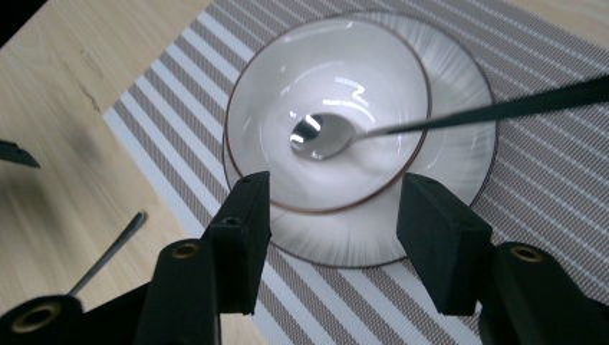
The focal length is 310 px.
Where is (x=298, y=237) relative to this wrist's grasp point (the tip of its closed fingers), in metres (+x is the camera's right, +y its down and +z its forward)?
(-0.013, 0.038, 0.098)

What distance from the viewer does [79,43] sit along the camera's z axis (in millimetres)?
360

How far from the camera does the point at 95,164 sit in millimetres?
306

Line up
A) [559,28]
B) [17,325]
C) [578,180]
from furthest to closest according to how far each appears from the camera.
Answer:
1. [559,28]
2. [578,180]
3. [17,325]

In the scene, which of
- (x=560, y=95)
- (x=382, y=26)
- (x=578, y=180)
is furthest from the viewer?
(x=578, y=180)

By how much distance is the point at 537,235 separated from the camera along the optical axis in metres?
0.189

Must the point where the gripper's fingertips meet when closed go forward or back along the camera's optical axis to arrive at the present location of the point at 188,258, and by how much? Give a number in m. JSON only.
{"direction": "back", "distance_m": 0.047}

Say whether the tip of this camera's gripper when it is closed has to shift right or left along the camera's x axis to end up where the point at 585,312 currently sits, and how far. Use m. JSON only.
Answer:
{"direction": "right", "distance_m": 0.038}

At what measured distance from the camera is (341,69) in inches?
7.94

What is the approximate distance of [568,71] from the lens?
0.208 metres

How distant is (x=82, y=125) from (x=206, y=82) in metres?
0.148

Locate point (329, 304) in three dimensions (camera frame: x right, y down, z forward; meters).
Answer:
(0.017, 0.090, 0.212)

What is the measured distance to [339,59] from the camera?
0.196m

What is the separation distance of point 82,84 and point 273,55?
271mm

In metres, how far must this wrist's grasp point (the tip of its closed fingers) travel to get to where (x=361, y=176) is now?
0.109

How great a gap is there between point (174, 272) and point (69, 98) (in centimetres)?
37.9

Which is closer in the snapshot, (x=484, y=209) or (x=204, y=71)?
(x=484, y=209)

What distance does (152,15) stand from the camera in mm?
337

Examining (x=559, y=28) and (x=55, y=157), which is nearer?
(x=559, y=28)

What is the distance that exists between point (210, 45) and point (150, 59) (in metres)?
0.071

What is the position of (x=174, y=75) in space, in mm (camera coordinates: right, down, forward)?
(-127, -95, 305)

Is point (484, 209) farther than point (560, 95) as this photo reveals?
Yes

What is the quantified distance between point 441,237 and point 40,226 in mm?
374

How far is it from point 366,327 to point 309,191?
9.6 cm

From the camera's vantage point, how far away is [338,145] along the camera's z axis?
0.218 metres

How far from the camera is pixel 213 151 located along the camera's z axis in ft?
0.885

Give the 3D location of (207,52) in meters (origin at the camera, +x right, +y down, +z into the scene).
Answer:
(-0.093, -0.116, 0.301)
